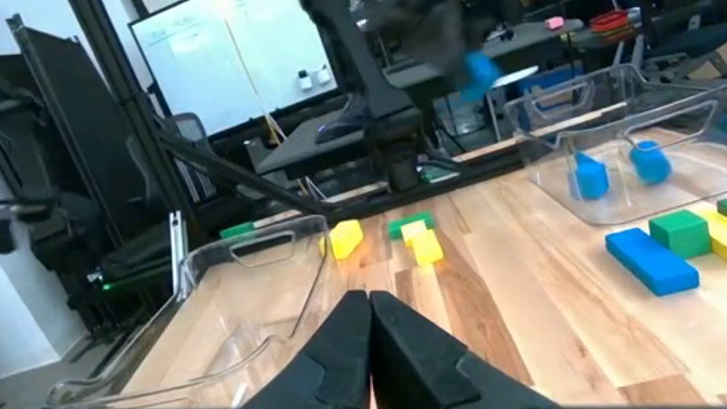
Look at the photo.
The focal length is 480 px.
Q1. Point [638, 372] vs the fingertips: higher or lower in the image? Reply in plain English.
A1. Point [638, 372] is lower in the image.

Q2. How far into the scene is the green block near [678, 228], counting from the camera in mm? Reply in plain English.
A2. Relative to the camera, the green block near [678, 228] sits at a depth of 385 mm.

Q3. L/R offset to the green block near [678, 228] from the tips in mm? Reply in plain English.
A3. To line the gripper up with the green block near [678, 228], it needs to move 270 mm to the right.

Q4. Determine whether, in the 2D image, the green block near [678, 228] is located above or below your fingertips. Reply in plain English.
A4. The green block near [678, 228] appears above the fingertips in the 2D image.

